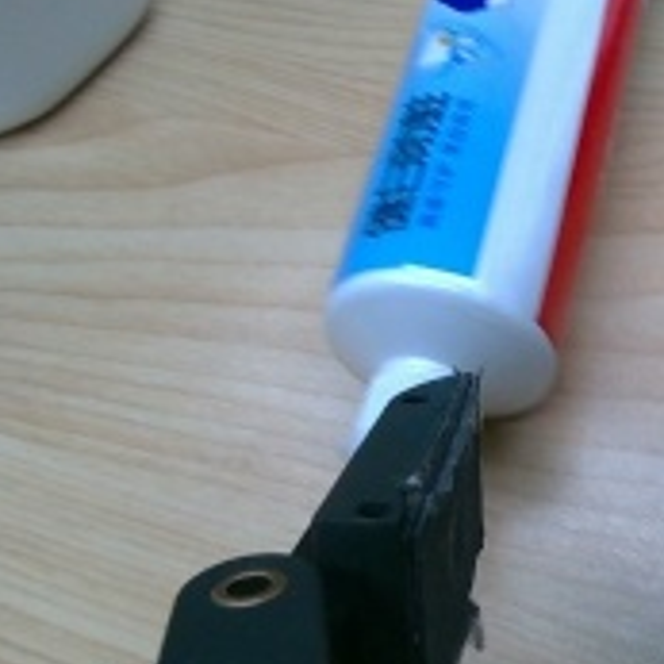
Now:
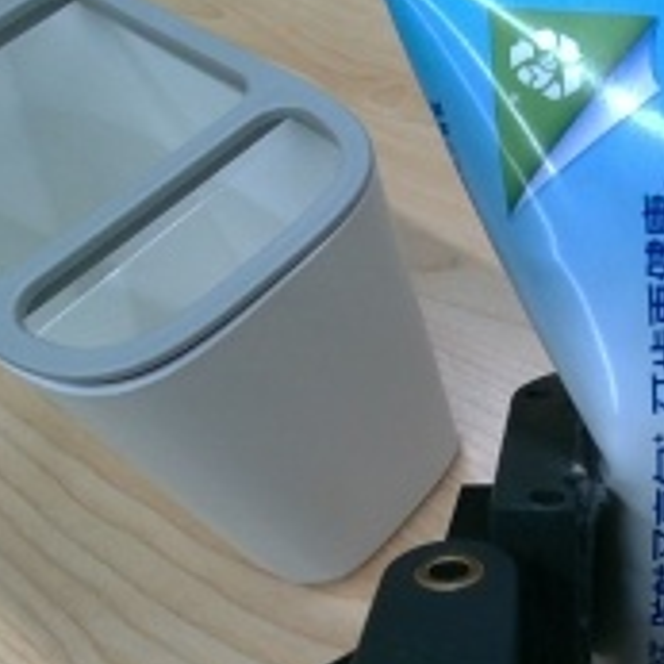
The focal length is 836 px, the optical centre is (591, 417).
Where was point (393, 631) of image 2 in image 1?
on the gripper
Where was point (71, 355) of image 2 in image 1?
out of view
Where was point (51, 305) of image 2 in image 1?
out of view
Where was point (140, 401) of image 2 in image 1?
out of view
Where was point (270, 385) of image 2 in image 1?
out of view
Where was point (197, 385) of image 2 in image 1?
out of view
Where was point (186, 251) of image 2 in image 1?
out of view
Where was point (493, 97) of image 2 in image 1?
out of view
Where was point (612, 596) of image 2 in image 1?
on the gripper
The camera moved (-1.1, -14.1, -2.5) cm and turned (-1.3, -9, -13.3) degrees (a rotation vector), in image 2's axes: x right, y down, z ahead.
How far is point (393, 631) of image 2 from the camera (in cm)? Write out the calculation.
Match in image 1: it moves with the camera, so can't triangulate
Depth ≈ 6.6 cm
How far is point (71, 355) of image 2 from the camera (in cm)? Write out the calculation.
Match in image 1: out of view, so can't triangulate
Depth ≈ 13.6 cm
